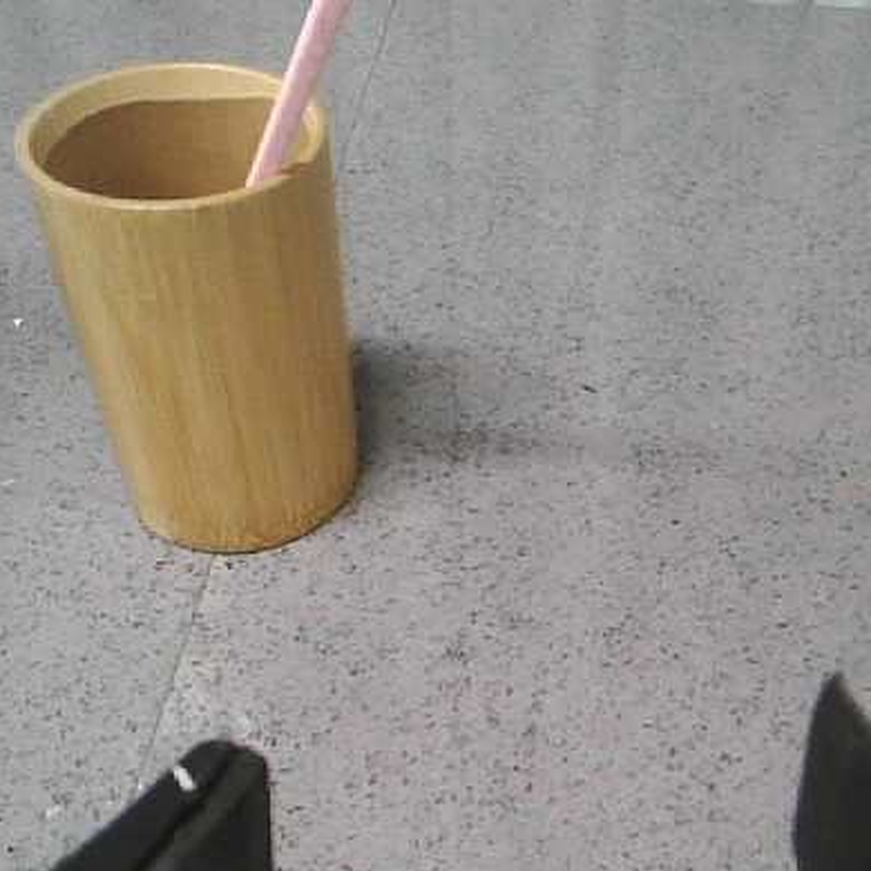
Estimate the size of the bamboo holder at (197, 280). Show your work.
Real size ≈ 14.9 cm
Edge pixels: (165, 66), (210, 550)
Size in the image = √((210 - 165)² + (550 - 66)²) = 486 px
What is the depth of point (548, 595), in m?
0.36
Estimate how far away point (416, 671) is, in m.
0.34
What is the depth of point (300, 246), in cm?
30.3
